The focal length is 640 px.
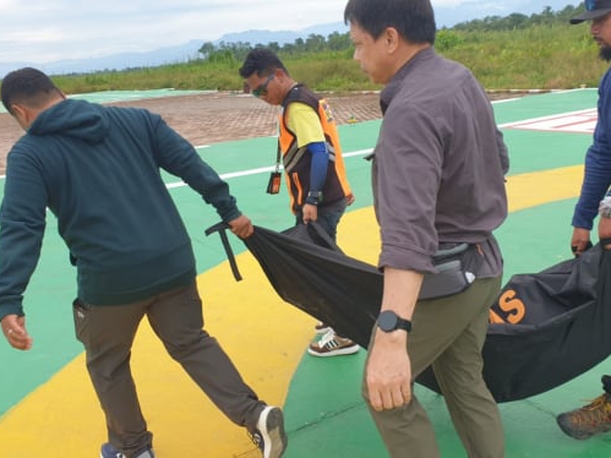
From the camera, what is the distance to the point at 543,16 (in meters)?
47.3

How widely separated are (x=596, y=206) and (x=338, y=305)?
4.07 ft

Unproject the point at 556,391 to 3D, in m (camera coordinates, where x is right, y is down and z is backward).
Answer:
(1.21, 0.78, -3.02)

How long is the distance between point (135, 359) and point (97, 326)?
4.06 feet

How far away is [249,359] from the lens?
359 cm

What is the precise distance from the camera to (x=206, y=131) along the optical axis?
1427 cm

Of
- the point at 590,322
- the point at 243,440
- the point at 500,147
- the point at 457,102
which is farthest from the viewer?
the point at 243,440

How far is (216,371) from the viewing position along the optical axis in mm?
2625

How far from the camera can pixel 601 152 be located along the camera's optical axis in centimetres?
265

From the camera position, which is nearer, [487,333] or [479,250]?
[479,250]

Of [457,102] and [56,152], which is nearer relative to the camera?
[457,102]

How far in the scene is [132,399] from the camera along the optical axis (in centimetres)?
269

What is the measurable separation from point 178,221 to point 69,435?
1.22 metres

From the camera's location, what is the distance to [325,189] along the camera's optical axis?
11.5 feet

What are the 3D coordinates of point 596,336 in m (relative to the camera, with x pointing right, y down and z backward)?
(1.14, 0.42, -2.46)

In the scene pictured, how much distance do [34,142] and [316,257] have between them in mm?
1089

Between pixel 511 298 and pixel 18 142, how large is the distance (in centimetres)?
196

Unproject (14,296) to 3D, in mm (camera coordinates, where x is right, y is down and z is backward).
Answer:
(-1019, 238, -2276)

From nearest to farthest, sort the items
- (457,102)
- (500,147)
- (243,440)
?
(457,102) < (500,147) < (243,440)

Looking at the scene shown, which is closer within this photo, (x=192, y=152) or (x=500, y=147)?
(x=500, y=147)

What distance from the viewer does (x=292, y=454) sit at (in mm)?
2728

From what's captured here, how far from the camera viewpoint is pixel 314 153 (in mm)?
3368

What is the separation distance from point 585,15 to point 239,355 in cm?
245
